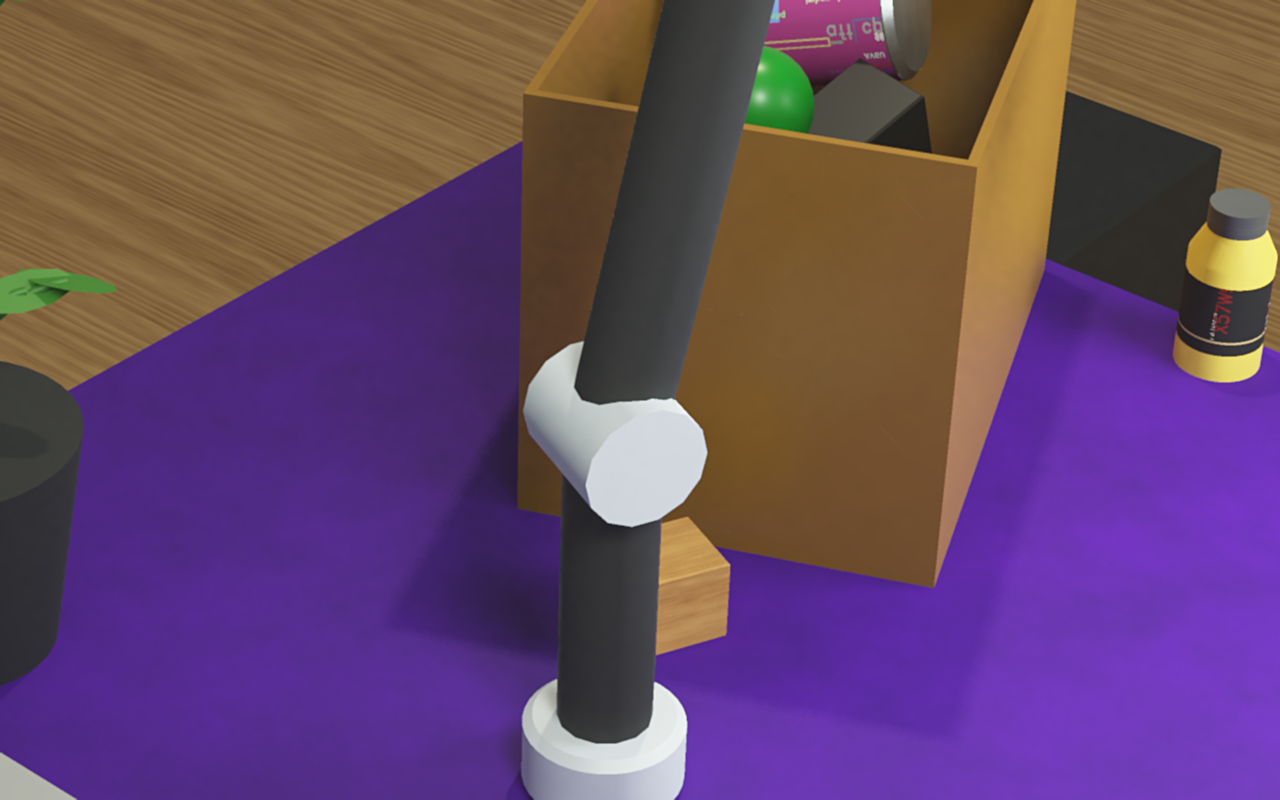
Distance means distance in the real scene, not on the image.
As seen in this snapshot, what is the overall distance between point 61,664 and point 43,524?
0.084 m

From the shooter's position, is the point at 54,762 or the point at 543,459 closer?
the point at 54,762

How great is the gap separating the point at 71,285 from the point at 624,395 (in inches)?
10.45

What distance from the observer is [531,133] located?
1.387 m

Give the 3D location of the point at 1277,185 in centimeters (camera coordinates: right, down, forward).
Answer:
(72.4, -24.4, 360.8)

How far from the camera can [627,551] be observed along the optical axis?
1.247 meters

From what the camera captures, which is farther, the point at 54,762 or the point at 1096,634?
the point at 1096,634

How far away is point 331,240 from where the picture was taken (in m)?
3.436

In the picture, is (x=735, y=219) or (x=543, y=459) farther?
(x=543, y=459)

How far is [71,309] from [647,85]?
2216 millimetres

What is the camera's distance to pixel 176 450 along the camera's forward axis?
1529 mm

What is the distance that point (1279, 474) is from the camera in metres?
1.542

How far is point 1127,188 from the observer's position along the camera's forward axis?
3017 mm

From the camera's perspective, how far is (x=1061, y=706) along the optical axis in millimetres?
1386

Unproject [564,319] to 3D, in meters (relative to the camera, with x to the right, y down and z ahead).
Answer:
(-0.034, -0.036, 1.433)

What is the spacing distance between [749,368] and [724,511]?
8.0 centimetres

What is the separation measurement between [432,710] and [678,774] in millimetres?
120

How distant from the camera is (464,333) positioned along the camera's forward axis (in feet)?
5.334

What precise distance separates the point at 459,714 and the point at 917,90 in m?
0.471

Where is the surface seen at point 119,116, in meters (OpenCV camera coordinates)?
(-0.599, -0.326, 3.655)

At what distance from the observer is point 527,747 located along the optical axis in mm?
1309
